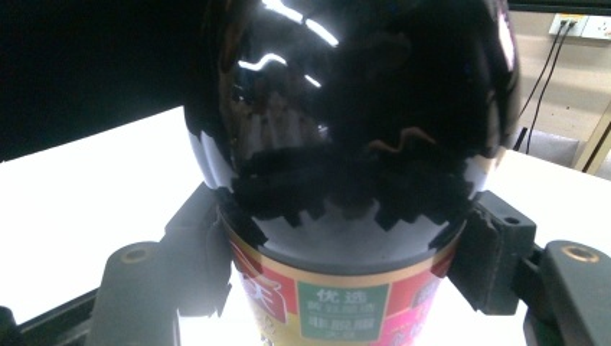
The z-distance from the camera to pixel x=56, y=193 is 0.303 meters.
Between pixel x=121, y=268 and pixel x=569, y=87, the object deeper in the scene is pixel x=569, y=87.
Comparing pixel x=424, y=242 with pixel x=95, y=61, the nearer to the camera is pixel x=424, y=242.
Between pixel x=183, y=142 and pixel x=121, y=268, the distance is 0.338 meters.
The estimated depth of pixel x=356, y=294 from the camera is 0.066 meters.
Measured in 3D, the distance from pixel x=569, y=87 to pixel x=56, y=193 is 1.470 meters.
Along the camera's viewing axis, pixel x=183, y=142 is 0.376 meters out.
